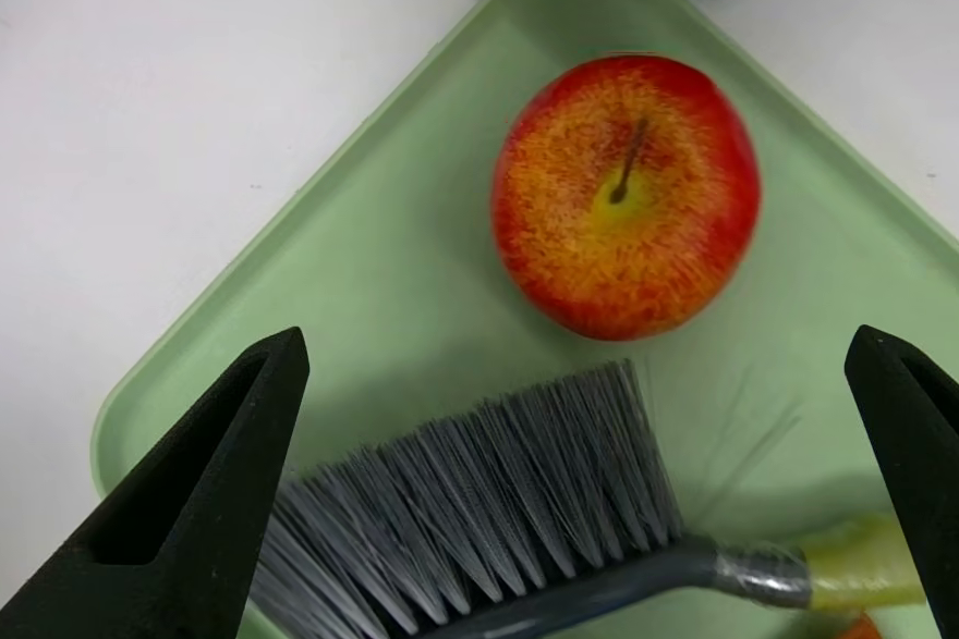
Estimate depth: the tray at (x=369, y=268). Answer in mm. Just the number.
258

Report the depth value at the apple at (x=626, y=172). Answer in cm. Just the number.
18.6

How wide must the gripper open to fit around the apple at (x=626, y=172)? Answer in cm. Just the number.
7.4

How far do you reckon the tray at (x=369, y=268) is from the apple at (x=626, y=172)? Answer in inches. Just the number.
4.3

